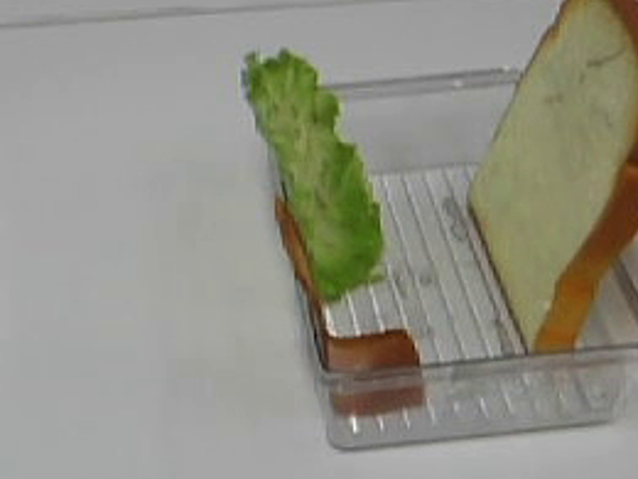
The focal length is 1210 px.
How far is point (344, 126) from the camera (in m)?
0.61
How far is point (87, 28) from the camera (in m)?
0.73
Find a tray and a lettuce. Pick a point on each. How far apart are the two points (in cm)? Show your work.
Tray: pixel (420, 131), depth ≈ 61.2 cm
Lettuce: pixel (322, 173), depth ≈ 56.8 cm
Difference across the image ≈ 5.8 cm
Depth difference = 61.2 - 56.8 = 4.4 cm
Total distance = √(difference across the image² + depth difference²) = √(5.8² + 4.4²) = 7.3 cm
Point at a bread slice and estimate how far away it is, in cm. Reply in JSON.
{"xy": [585, 136], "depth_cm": 48.9}
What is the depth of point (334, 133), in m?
0.57
